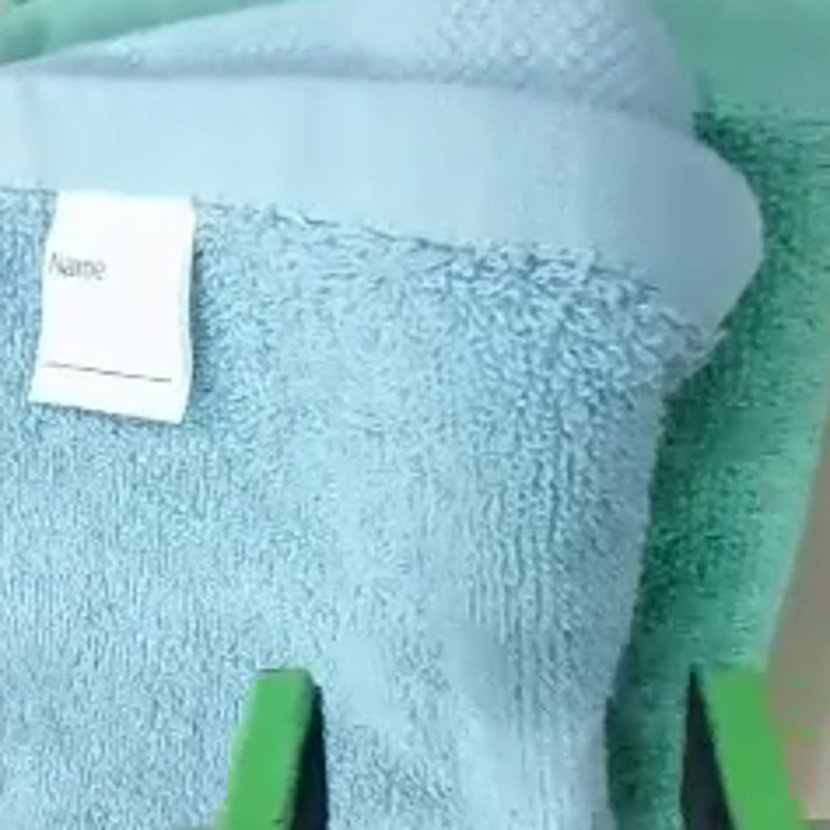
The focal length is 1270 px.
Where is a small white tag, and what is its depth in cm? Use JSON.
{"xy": [113, 306], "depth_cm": 18.7}
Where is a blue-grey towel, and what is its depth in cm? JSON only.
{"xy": [243, 583], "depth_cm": 18.7}
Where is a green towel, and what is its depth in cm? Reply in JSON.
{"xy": [789, 299], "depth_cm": 18.2}
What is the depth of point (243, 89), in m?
0.174
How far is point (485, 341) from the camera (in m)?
0.160
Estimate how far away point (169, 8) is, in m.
0.216
